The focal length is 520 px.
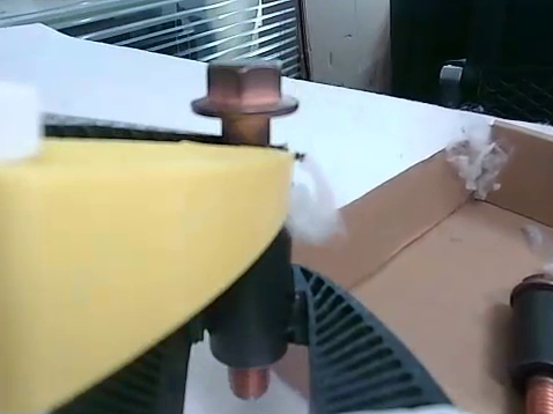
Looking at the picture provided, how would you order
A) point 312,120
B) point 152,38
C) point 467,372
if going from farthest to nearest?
point 152,38 → point 312,120 → point 467,372

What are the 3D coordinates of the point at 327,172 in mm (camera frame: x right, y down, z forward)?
(28, -19, 285)

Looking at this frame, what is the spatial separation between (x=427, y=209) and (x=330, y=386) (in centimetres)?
13.9

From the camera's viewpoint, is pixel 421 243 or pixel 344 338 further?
pixel 421 243

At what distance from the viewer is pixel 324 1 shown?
0.956 metres

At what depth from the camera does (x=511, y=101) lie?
1.788ft

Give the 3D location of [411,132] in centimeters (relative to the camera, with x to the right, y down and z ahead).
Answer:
(8.4, -4.7, 32.5)

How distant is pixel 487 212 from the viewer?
0.228 metres

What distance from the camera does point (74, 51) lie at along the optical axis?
0.519 m

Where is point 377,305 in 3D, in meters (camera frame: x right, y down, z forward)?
(0.036, 0.035, 0.188)

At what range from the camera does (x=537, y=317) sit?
0.531ft

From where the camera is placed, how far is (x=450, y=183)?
0.217m

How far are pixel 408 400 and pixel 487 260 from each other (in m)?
0.136

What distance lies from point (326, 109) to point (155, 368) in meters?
0.292

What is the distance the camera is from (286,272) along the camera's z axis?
0.116 meters

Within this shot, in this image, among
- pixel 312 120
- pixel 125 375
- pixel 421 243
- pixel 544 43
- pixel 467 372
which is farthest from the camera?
pixel 544 43

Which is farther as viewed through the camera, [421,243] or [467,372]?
[421,243]

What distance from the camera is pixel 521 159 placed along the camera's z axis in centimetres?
21.5

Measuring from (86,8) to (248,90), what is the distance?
0.811 meters

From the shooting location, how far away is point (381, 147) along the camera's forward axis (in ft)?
1.015

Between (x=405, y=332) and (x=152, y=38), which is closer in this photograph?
(x=405, y=332)

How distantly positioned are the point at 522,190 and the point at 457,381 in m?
0.096

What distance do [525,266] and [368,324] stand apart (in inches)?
4.81
